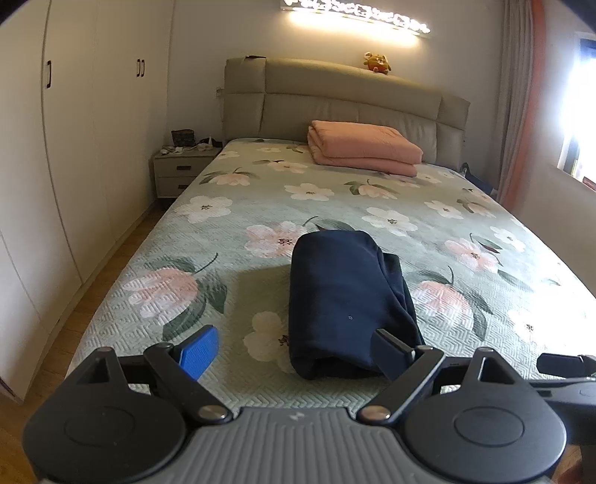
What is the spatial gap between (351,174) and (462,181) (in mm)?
869

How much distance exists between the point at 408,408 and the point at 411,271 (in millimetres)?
604

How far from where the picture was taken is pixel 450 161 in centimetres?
173.4

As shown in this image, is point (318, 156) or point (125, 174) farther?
point (125, 174)

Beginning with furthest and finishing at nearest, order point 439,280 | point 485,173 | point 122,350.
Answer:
point 485,173
point 439,280
point 122,350

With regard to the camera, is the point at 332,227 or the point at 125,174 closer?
the point at 332,227

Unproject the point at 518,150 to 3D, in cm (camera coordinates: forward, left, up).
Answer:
(146.0, -164.5, 84.9)

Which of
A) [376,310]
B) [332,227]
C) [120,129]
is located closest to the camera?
[376,310]

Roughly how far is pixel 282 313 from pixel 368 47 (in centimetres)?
190.7

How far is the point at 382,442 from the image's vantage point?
0.049 m

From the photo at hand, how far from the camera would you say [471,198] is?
47.53 inches

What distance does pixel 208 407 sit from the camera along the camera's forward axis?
6.1 centimetres

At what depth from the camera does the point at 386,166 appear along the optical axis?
4.254 feet

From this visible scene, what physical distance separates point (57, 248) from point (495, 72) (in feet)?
10.458

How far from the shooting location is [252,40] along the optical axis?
1412 millimetres

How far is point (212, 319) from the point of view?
1.499 feet

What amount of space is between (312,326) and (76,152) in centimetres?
148.4

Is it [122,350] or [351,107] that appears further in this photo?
[351,107]

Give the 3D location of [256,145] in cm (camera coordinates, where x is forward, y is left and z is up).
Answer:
(151.7, 24.0, 69.9)

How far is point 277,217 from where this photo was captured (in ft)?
2.563

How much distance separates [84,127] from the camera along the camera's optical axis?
103.4 centimetres

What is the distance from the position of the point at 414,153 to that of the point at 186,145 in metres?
1.483

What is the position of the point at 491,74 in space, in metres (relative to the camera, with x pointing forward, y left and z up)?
(1.420, -1.561, 1.530)
